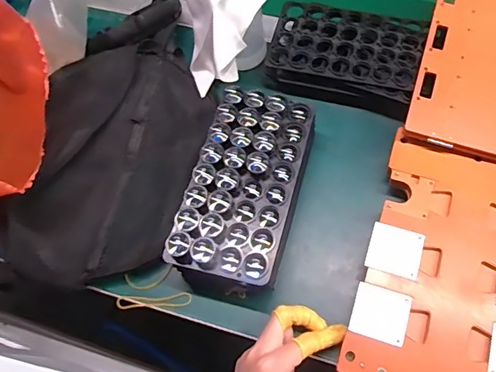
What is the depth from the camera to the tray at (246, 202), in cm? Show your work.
Edges: (262, 91), (205, 292)
True size across the line of sight ~ 21.1 cm
Apparent size = sqrt((262 - 205)**2 + (292 - 91)**2) = 209 px
Focal length ~ 460 px
Distance from the camera = focal length * true size / apparent size = 460 * 21.1 / 209 = 46.4 cm
